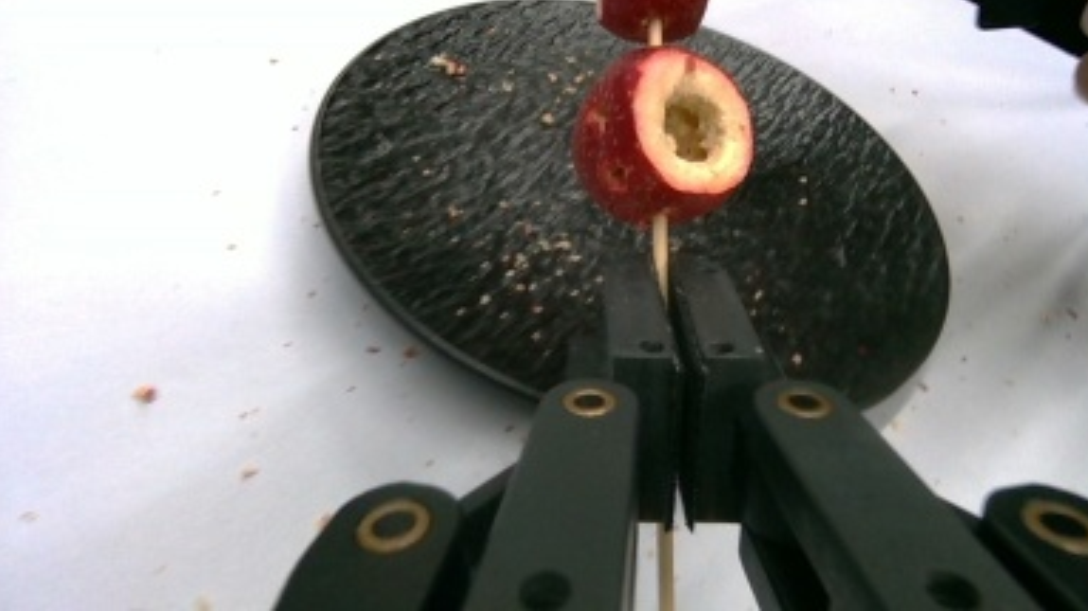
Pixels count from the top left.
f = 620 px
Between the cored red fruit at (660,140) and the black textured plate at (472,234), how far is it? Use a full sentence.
The distance from the black textured plate at (472,234) to the cored red fruit at (660,140) is 3.9 inches.

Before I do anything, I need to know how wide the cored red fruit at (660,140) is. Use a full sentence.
Measured across, the cored red fruit at (660,140) comes to 1.1 inches.

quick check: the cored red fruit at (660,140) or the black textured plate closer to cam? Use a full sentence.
Out of the cored red fruit at (660,140) and the black textured plate, closest to the camera is the cored red fruit.

